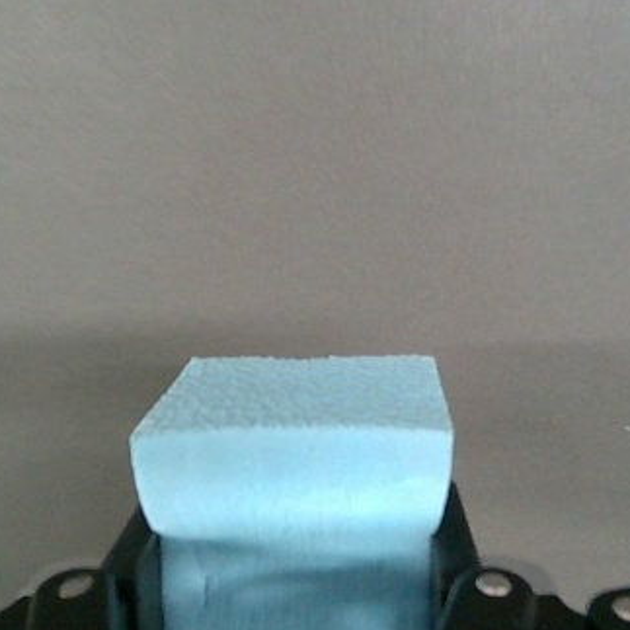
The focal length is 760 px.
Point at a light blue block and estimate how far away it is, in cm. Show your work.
Location: (295, 474)
Opposite edges: (162, 543), (428, 543)
Size in pixels = 428 − 162 = 266 px
Real size ≈ 4.8 cm
Depth = focal length × real size / size in pixels = 760 × 4.8 / 266 = 13.7 cm
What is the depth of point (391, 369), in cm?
18.7
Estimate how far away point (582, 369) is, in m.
0.30
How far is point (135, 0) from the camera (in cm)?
28.0
